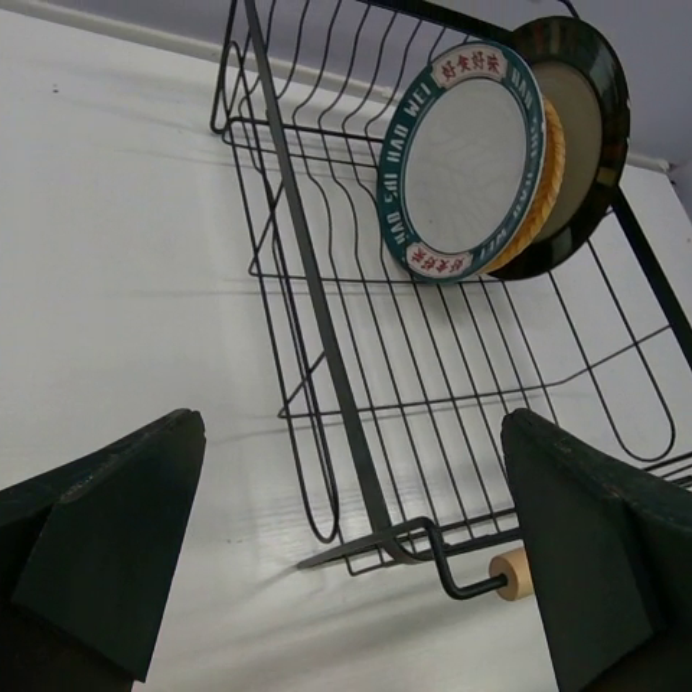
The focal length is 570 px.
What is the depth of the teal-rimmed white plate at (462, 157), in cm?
44.9
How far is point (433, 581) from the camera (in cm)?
41.6
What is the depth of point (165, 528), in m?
0.123
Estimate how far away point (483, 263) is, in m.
0.450
